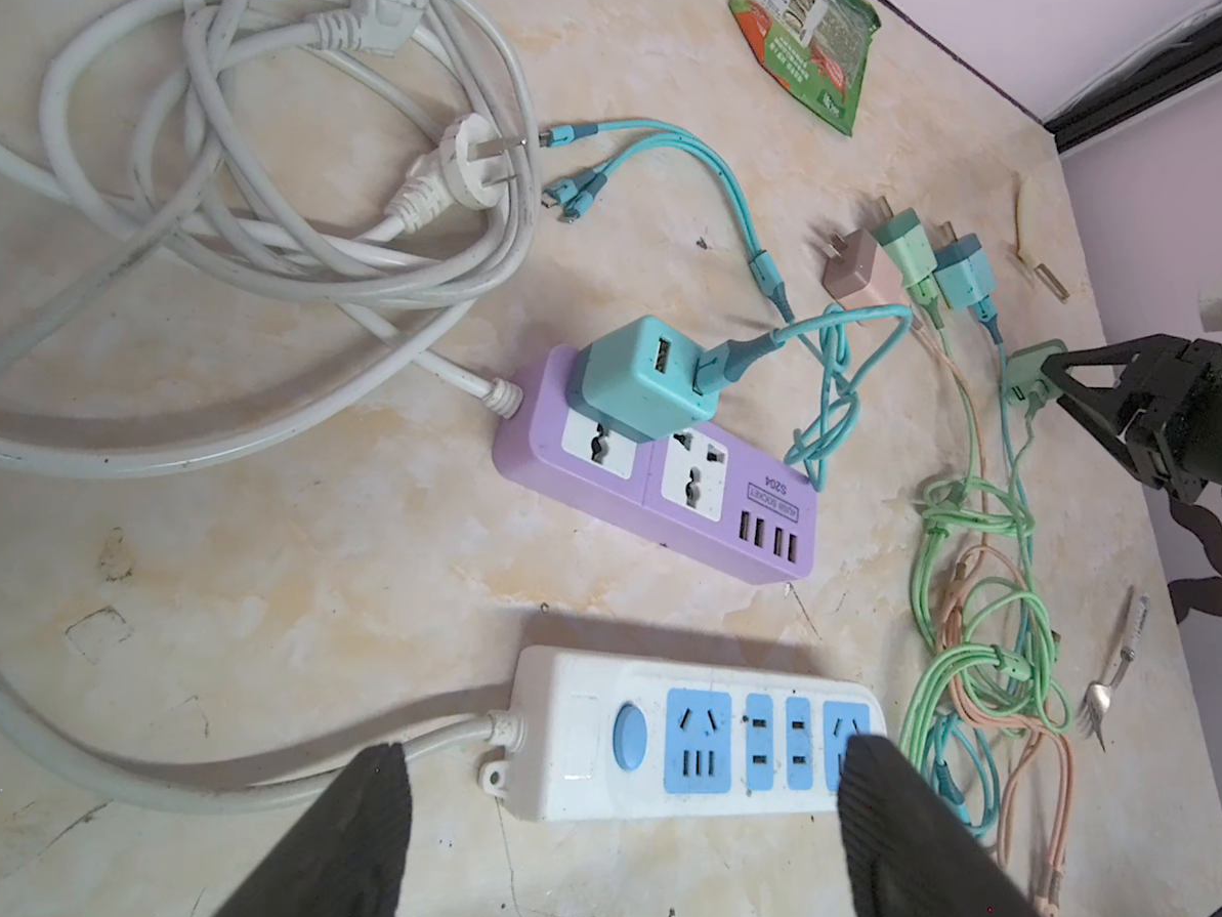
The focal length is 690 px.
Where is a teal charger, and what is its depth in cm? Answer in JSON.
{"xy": [648, 380], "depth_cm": 23.6}
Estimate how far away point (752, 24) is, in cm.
46.3
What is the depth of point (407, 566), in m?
0.25
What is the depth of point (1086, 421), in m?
0.50
